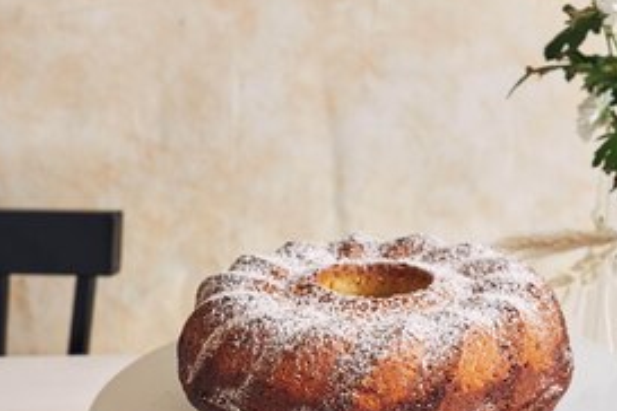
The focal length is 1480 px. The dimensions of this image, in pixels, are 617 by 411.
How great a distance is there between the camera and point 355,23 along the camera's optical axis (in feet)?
5.91

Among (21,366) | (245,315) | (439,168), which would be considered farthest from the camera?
(439,168)

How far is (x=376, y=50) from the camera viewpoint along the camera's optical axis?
1.81 metres

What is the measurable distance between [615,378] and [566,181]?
78cm

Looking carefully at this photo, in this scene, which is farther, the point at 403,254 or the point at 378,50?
the point at 378,50

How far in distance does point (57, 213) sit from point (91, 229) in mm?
44

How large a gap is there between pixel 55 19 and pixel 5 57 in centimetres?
7

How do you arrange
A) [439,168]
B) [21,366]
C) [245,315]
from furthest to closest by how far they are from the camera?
[439,168], [21,366], [245,315]

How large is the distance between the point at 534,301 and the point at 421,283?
0.28 ft

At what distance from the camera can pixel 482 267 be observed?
111 centimetres

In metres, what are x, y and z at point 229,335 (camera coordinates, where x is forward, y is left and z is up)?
(1.00, 0.05, -0.09)

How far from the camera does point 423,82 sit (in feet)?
5.96

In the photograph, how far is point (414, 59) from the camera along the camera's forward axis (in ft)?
5.94

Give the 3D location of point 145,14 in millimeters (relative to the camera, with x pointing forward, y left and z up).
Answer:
(1781, 192, 225)

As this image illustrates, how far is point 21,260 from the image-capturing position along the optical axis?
67.3 inches

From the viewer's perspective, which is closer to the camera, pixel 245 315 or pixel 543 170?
pixel 245 315

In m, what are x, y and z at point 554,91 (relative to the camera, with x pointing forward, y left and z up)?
(1.84, -0.30, 0.14)

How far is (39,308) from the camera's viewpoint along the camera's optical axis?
6.17 feet

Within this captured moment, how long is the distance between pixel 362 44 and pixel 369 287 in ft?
2.48

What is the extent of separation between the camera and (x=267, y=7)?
1.79 m

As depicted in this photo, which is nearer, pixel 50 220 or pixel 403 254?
pixel 403 254

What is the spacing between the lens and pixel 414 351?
0.96 m

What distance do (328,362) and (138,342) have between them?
978 millimetres
